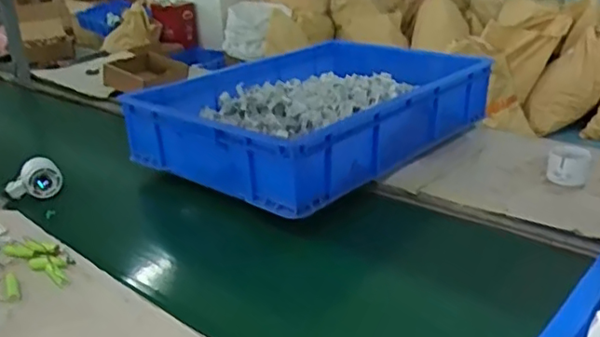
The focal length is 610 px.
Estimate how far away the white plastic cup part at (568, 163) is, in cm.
93.0
